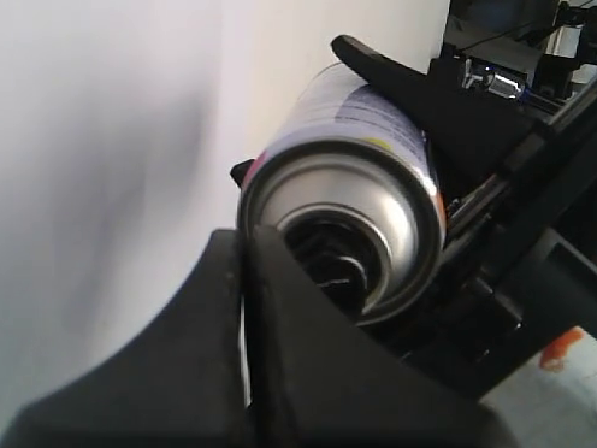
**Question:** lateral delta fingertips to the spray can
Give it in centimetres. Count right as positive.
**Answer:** 2.4

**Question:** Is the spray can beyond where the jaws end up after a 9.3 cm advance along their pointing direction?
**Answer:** nope

